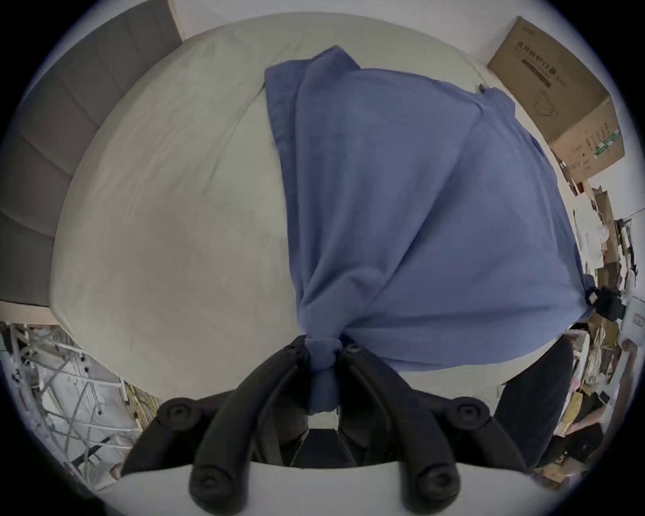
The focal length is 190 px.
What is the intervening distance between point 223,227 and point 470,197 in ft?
0.703

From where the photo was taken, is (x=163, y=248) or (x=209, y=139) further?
(x=209, y=139)

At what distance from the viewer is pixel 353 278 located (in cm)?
12.8

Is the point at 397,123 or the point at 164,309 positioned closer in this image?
the point at 164,309

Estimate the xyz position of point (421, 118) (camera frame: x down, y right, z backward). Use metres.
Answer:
(-0.139, 0.098, -0.140)

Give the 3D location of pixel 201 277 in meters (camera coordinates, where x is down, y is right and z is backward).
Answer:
(0.015, -0.093, -0.127)

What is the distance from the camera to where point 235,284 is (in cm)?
12.9

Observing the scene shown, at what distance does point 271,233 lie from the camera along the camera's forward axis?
5.38 inches

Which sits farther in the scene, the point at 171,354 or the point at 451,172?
the point at 451,172

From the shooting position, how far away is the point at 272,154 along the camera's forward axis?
0.486 ft

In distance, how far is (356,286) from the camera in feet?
0.419

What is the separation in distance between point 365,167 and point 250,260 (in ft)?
0.373

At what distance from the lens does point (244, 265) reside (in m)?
0.131

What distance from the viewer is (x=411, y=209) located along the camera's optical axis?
5.30 inches

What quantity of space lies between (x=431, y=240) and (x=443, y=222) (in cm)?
2.1

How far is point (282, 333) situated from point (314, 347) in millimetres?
44

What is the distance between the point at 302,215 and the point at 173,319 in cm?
13.6

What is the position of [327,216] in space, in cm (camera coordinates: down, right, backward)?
(-3.0, 0.3, -13.5)

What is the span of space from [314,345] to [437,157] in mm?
182

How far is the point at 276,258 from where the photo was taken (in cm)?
13.5

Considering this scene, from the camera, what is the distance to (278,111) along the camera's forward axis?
150 millimetres
